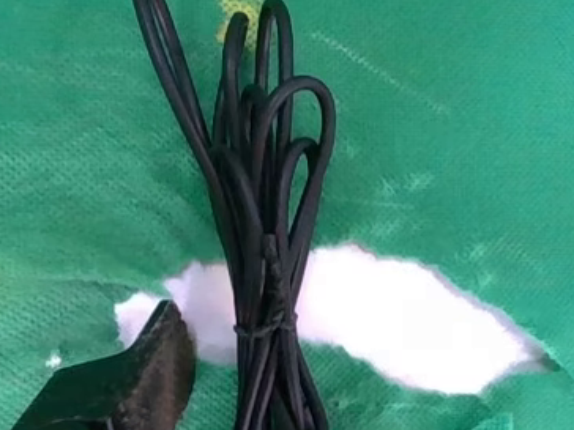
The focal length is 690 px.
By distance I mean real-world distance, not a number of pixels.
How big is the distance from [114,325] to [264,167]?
4.9 centimetres

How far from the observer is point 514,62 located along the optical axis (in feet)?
0.59

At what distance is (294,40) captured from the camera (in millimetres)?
169

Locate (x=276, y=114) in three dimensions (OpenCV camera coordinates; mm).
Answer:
(-2, -22, 154)

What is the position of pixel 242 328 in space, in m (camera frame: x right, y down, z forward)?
(-0.009, 0.025, 0.149)

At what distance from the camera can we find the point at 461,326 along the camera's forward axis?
17.4 cm

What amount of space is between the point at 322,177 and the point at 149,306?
0.162 feet

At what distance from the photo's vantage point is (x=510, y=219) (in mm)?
178

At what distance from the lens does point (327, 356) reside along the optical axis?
6.58 inches

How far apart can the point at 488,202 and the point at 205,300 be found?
0.251ft

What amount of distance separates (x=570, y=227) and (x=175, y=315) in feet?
0.35

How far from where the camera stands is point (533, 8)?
0.592 feet

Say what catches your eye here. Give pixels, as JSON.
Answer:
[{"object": "thin black bundled mouse cable", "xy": [264, 289]}]

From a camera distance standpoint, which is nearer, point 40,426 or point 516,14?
point 40,426

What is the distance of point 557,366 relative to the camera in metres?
0.18

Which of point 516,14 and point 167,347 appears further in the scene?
point 516,14

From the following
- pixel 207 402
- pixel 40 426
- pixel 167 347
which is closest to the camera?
pixel 40 426

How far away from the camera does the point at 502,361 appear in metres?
0.18
